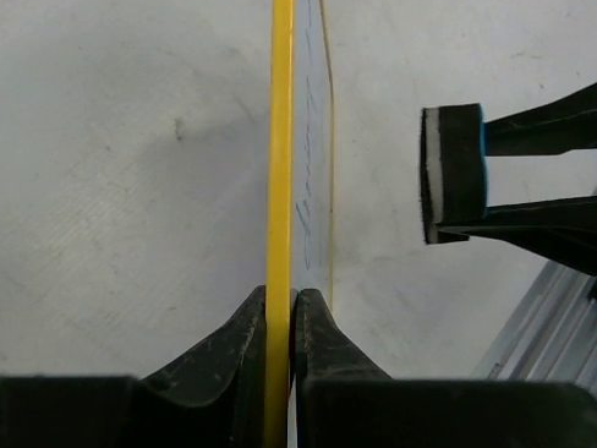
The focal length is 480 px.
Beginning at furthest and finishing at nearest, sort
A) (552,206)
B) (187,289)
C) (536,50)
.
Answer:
1. (536,50)
2. (187,289)
3. (552,206)

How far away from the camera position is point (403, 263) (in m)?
0.347

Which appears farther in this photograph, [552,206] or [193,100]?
[193,100]

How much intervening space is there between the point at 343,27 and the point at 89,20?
0.168 meters

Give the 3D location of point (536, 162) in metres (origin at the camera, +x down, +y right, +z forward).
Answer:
(-0.053, 0.204, 0.410)

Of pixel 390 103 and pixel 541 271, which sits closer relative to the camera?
pixel 390 103

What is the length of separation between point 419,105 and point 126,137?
0.213 metres

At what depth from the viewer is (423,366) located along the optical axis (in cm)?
34.6

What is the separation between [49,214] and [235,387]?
22.2 centimetres

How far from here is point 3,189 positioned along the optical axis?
255mm

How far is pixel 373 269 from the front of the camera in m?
0.337

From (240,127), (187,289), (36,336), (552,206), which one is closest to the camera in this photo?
(552,206)

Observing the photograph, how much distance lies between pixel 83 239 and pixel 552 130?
23.5 cm

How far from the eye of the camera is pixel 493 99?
1.304 feet

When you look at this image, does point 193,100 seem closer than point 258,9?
Yes

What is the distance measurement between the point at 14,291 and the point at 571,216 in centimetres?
26.1

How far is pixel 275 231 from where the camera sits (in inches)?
4.54

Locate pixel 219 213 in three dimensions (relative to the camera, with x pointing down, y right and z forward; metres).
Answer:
(-0.006, -0.049, 0.299)

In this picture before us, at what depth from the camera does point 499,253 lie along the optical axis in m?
0.384

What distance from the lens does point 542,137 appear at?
17.0 centimetres

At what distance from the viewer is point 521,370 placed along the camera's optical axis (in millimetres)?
384

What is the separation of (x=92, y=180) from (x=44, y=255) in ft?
0.158

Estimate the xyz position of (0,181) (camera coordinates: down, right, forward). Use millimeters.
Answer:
(-22, -158, 255)
